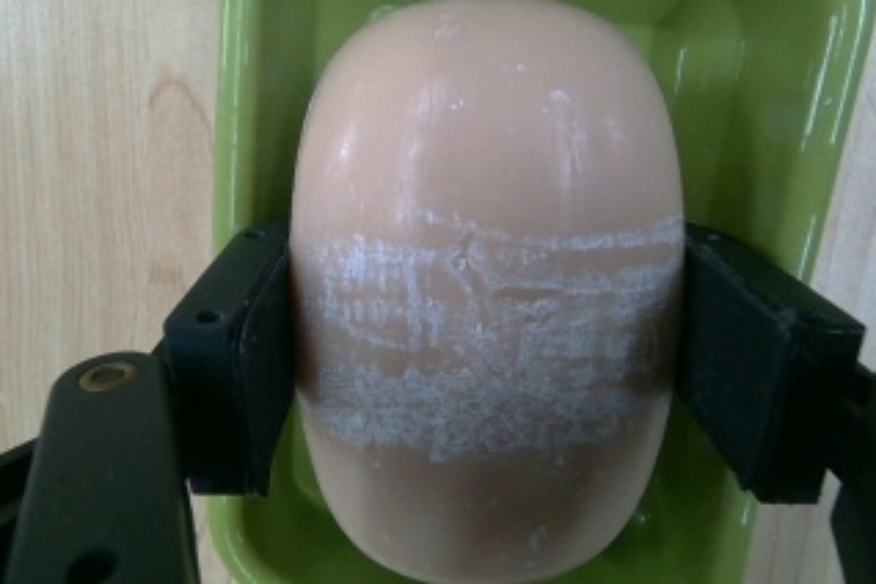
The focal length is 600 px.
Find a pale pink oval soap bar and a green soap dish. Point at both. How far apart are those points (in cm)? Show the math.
Pale pink oval soap bar: pixel (483, 282), depth ≈ 6.5 cm
Green soap dish: pixel (800, 48), depth ≈ 8.3 cm
Offset in the image plane ≈ 5.6 cm
Depth offset = 8.3 - 6.5 = 1.8 cm
Straight-line distance = √(offset in the image plane² + depth offset²) = √(5.6² + 1.8²) = 5.9 cm
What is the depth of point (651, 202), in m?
0.070
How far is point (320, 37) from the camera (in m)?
0.101
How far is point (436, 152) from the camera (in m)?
0.065
